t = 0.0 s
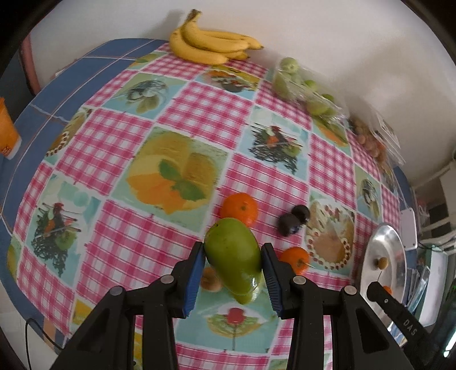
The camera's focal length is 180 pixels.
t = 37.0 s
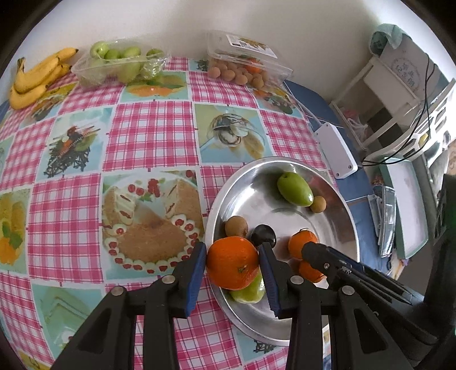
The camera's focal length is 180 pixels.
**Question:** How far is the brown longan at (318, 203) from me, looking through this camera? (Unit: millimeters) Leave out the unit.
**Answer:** 228

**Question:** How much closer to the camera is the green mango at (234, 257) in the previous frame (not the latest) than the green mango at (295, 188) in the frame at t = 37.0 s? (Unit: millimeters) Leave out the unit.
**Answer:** 111

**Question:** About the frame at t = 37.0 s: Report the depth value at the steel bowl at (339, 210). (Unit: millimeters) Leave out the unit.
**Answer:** 234

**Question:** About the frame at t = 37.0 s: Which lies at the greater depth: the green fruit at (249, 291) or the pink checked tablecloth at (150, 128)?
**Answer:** pink checked tablecloth

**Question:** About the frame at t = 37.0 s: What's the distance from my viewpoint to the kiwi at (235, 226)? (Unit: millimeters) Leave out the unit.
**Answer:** 171

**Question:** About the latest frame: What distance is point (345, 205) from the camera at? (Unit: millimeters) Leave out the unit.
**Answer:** 229

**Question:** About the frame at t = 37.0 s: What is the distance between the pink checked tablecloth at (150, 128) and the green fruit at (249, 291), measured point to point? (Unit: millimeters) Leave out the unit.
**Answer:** 225

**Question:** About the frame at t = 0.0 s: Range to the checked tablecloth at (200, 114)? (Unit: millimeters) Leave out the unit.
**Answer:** 239

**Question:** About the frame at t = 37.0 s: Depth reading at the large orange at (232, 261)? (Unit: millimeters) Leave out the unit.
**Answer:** 105

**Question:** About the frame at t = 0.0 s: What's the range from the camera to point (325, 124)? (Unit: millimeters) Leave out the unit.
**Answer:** 325

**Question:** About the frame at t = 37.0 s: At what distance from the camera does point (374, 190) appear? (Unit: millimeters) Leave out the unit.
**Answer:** 360

